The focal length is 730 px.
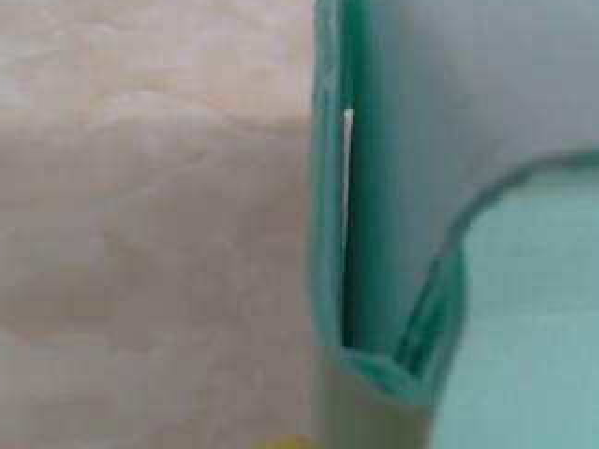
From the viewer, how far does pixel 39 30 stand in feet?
0.658

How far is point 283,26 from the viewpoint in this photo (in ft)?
0.702

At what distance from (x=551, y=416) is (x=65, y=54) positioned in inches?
5.90

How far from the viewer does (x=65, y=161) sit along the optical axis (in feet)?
0.565

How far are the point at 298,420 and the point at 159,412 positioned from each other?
0.026 m

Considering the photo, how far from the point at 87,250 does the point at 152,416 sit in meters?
0.041

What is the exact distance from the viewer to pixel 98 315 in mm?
148

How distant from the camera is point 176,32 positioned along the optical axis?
207 mm

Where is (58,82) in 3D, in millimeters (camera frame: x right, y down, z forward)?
(-61, -36, 188)

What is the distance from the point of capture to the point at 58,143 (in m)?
0.175

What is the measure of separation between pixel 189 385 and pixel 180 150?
0.204 ft

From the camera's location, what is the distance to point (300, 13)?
21.8 centimetres

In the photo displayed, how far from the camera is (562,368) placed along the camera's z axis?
11.2cm

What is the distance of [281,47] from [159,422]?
0.115 meters

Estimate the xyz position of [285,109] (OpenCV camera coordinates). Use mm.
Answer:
(-3, -30, 191)

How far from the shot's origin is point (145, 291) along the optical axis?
152 mm

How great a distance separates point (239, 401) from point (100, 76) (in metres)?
0.098

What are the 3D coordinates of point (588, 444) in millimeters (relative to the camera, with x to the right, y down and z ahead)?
(54, 41, 131)
